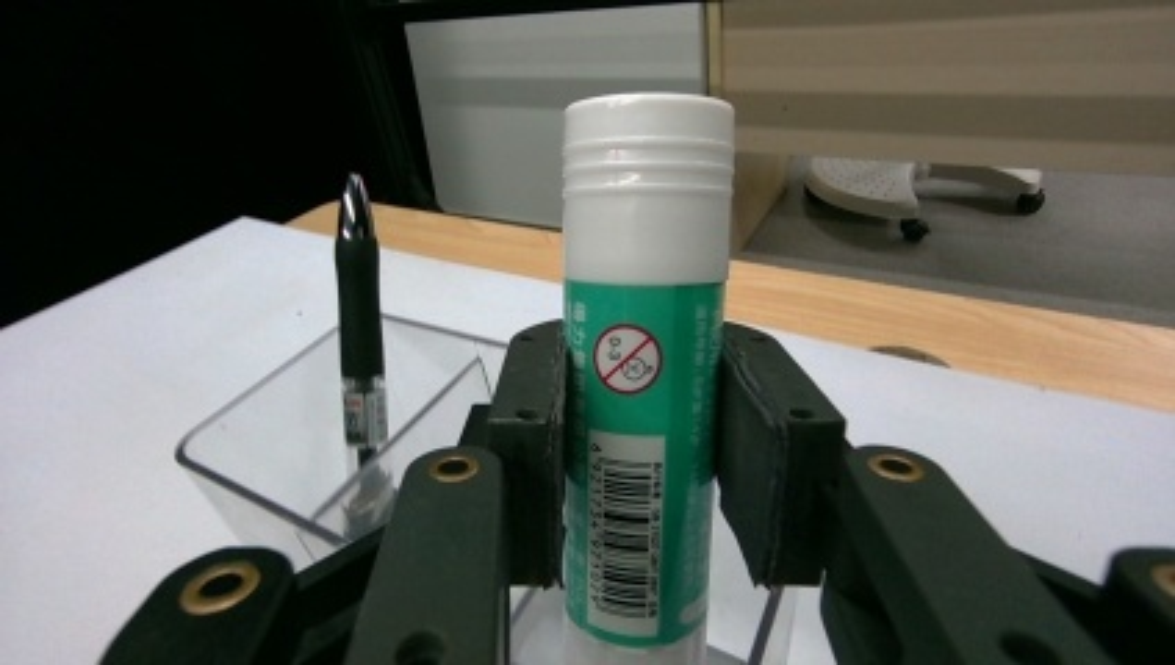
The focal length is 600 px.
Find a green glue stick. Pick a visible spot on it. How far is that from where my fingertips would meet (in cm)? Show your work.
Where the fingertips would meet: at (634, 367), depth ≈ 11.2 cm
Green glue stick: at (647, 142), depth ≈ 7.7 cm
Ahead = object depth - fingertip depth = 7.7 - 11.2 = -3.5 cm
Right of the fingertips ≈ -0.1 cm
Down from the fingertips ≈ -3.1 cm
Total distance = sqrt(ahead^2 + right^2 + down^2) = sqrt((-3.5)^2 + (-0.1)^2 + (-3.1)^2) = 4.7 cm
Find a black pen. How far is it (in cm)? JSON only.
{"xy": [356, 247], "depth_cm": 15.8}
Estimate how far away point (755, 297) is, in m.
0.374
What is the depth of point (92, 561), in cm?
24.2
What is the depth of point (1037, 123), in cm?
105.4
